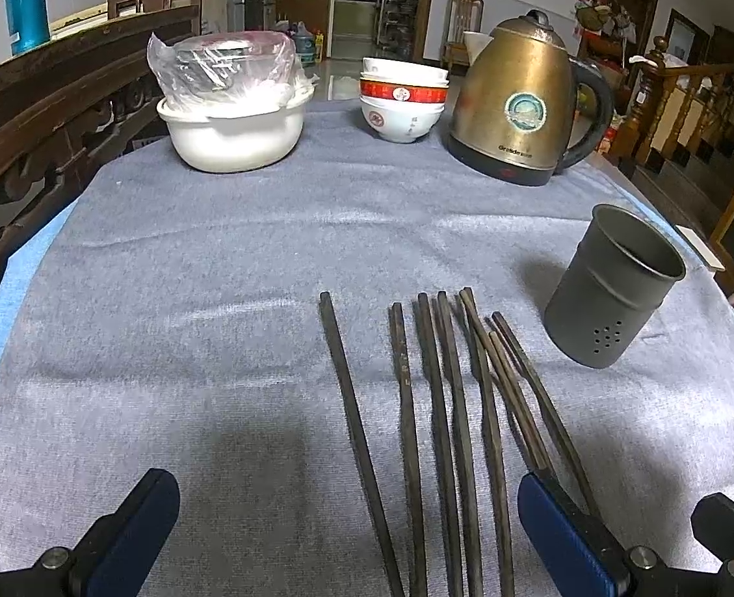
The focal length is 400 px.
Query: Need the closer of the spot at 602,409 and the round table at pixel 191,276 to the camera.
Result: spot at 602,409
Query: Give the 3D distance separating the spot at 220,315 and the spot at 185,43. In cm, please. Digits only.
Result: 27.9
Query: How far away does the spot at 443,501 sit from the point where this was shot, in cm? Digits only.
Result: 17.4
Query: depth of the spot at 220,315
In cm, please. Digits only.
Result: 24.4
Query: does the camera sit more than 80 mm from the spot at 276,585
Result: Yes.
